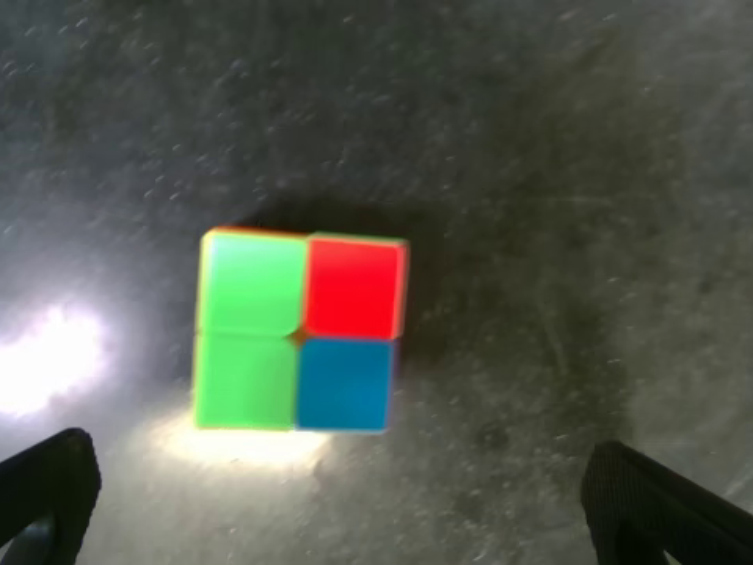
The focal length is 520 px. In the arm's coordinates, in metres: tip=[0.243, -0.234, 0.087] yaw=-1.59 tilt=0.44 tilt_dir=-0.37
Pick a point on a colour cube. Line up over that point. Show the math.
Colour cube: at (300, 292)
Spot straight below the gripper: (323, 397)
Offset right in the image ≈ -0.006 m
Offset up in the image ≈ 0.027 m
Image right, in the arm's axes = (cos(yaw), sin(yaw)) = (cos(-1.59), sin(-1.59)) = (-0.019, -1.000)
Image up, in the arm's axes = (-sin(yaw), cos(yaw)) = (1.000, -0.019)
Move = offset right × image right + offset up × image up = -0.006 × (-0.019, -1.000) + 0.027 × (1.000, -0.019) = (0.027, 0.005) m
New position = tip + move = (0.243, -0.234) + (0.027, 0.005) = (0.270, -0.229) m
Length of the move = √(0.027² + 0.005²) = 0.027 m
Lined up before the move (within 0.02 m)? 0.027 ≥ 0.02, so no
